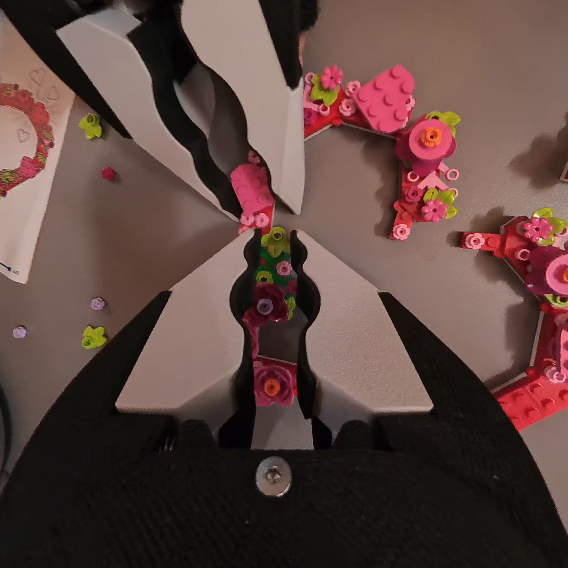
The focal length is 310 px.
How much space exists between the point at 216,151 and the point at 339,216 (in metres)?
0.078

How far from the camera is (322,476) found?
5.3 centimetres

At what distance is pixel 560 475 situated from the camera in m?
0.164

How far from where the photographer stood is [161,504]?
50 millimetres

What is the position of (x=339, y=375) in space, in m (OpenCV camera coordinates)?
(0.013, 0.020, 0.073)

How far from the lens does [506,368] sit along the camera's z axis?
16.0 cm

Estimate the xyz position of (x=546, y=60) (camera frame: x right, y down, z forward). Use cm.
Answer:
(11.6, -9.9, 13.3)

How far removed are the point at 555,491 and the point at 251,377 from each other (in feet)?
0.598

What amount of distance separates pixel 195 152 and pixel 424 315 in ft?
0.446

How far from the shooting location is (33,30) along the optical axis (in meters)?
0.096

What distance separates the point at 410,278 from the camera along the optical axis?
0.161 metres

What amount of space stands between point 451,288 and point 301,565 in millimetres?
144

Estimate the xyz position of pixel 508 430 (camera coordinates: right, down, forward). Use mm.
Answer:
(43, 28, 64)

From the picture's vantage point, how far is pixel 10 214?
0.204 m

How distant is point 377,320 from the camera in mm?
87

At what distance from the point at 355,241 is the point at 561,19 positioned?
0.128 metres

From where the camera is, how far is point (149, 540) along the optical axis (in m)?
0.046

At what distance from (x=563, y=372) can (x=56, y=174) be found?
28.9 centimetres
